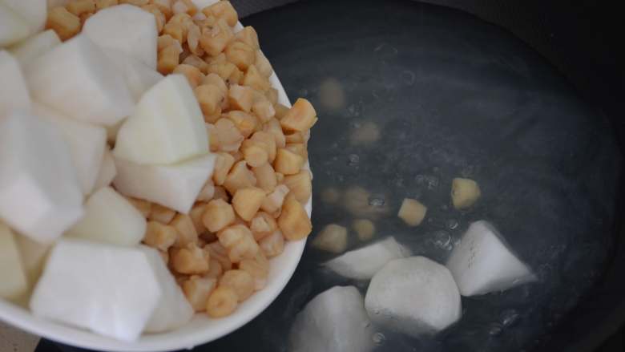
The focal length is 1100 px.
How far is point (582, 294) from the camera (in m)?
0.45
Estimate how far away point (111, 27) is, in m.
0.38
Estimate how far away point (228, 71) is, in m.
0.41
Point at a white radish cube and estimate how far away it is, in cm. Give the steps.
Pixel: (98, 289)
Edge pixels: (39, 279), (161, 297)
Span in the image = √((161 − 39)² + (297 − 279)²) = 123 px
True span ≈ 3.7 cm
Distance = focal length × true span ÷ span in the image = 1100 × 3.7 ÷ 123 = 33.1 cm
